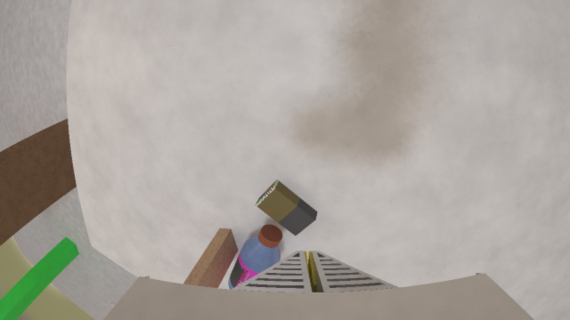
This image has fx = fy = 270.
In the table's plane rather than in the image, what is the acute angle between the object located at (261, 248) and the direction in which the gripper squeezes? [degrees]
69°

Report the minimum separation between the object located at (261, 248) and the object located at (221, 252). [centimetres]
0.5 centimeters

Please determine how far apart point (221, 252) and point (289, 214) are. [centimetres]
11.7 centimeters

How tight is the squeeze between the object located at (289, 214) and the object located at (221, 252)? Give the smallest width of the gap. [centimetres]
8.1 centimeters

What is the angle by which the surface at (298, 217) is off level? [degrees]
0°

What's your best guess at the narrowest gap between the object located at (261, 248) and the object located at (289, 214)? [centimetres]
0.8 centimeters

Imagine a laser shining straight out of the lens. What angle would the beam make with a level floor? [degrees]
61°

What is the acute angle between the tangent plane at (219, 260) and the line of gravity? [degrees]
0°

